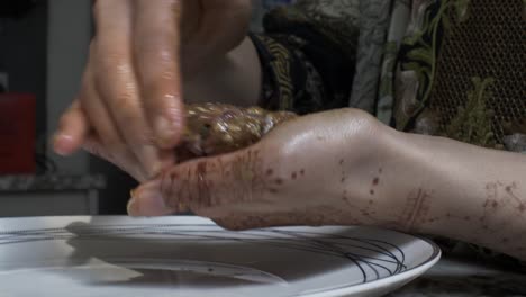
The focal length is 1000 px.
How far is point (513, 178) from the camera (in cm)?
65.4
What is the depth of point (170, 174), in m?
0.58
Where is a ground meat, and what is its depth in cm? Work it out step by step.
Location: (225, 128)
Endpoints: (182, 138), (295, 114)
Span in the image = √((295 − 182)² + (138 − 114)²) = 116 px
Physical span ≈ 7.0 cm
Depth = focal length × physical span / span in the image = 1000 × 7.0 / 116 = 60.3 cm
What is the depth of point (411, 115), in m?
0.89
